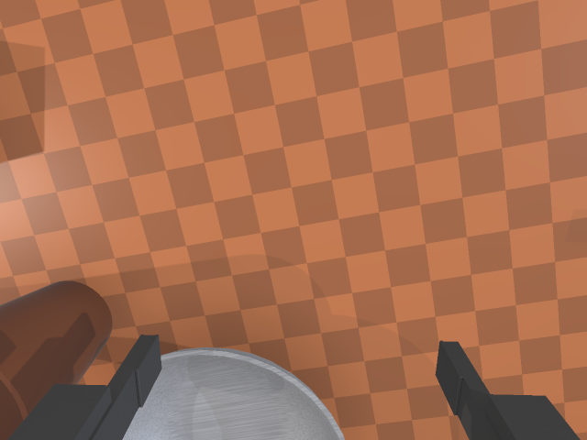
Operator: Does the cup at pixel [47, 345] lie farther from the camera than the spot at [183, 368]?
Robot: No
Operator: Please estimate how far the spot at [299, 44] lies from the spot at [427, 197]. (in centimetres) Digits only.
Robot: 11.4
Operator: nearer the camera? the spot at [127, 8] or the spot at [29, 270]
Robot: spot at [127, 8]
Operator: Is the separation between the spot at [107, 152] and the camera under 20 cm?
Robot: No
